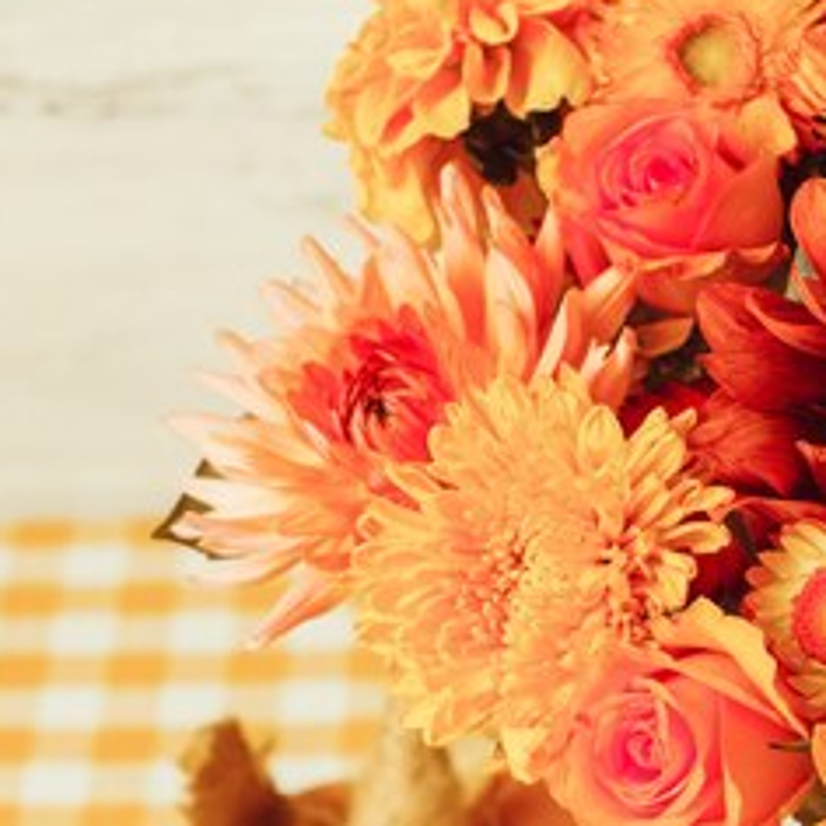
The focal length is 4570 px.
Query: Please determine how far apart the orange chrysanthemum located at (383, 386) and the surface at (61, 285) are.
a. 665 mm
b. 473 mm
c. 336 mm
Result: b
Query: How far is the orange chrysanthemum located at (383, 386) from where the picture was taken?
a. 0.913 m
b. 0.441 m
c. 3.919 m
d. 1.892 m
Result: a
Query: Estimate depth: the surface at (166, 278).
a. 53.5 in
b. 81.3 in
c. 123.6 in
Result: a
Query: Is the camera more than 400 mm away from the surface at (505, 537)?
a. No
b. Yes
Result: b
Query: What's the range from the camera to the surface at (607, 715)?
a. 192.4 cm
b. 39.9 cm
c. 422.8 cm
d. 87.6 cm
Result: d
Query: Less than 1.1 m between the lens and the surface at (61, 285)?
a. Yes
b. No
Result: b
